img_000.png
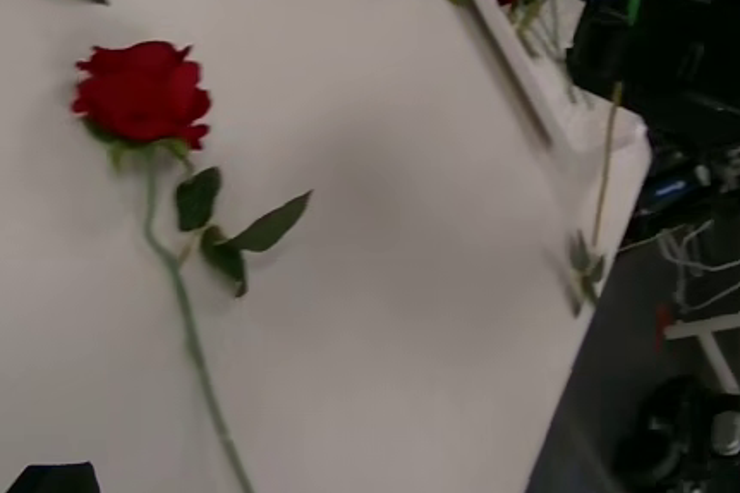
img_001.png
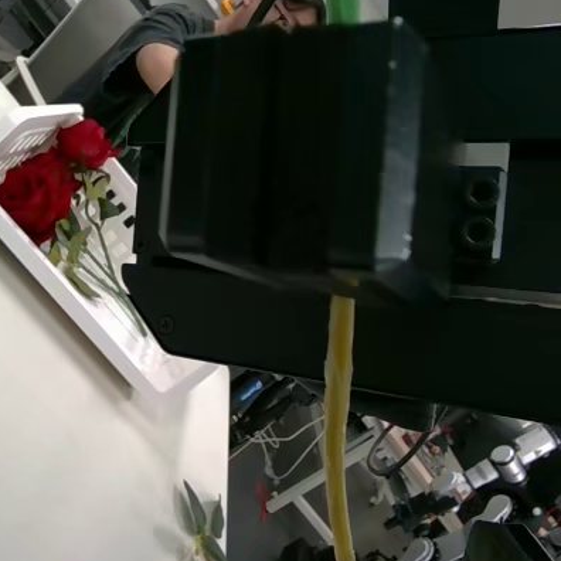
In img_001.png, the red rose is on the left.
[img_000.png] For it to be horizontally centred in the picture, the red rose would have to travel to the right.
